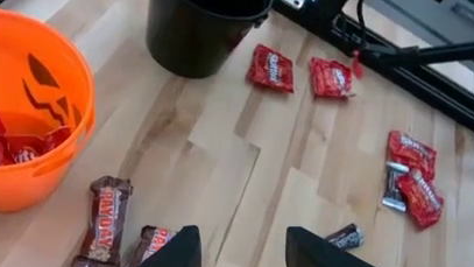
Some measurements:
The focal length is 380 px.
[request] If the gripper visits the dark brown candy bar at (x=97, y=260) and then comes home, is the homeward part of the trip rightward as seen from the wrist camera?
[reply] Yes
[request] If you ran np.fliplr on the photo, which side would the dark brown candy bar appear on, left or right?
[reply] Right
